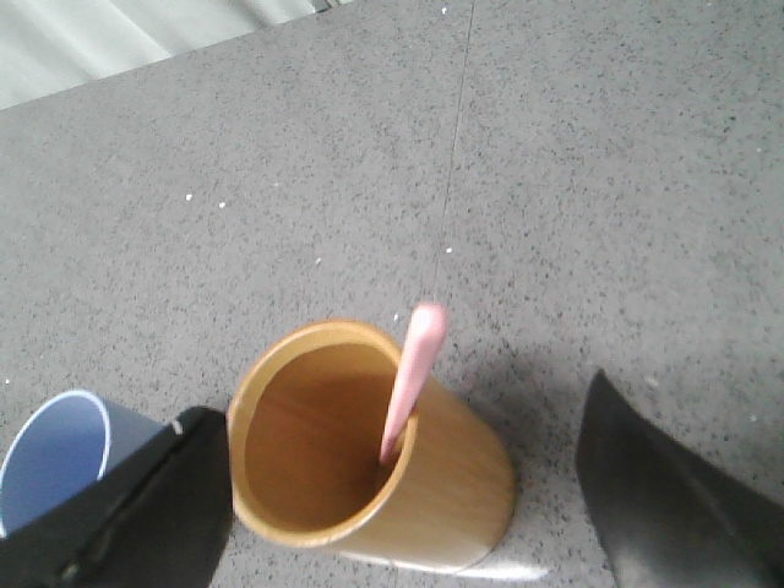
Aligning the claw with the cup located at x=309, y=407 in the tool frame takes 0.04 m left and 0.07 m down.
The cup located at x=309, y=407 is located 0.15 m from the end effector's fingertips.
